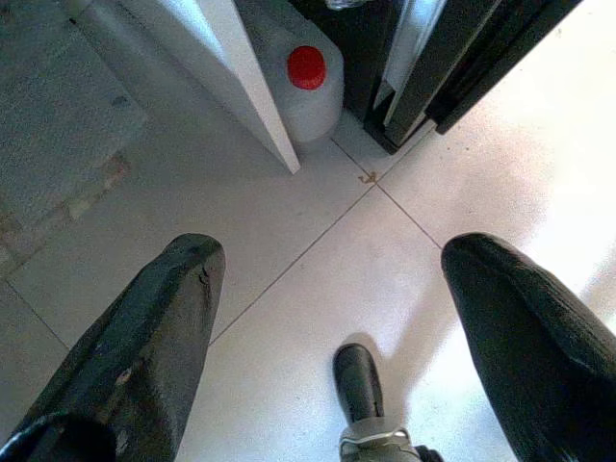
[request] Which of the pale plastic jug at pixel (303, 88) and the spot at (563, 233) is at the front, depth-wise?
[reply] The pale plastic jug at pixel (303, 88).
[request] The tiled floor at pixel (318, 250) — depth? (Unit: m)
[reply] Depth: 0.654 meters.
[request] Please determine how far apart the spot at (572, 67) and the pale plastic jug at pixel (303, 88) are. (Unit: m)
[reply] roughly 0.511 meters
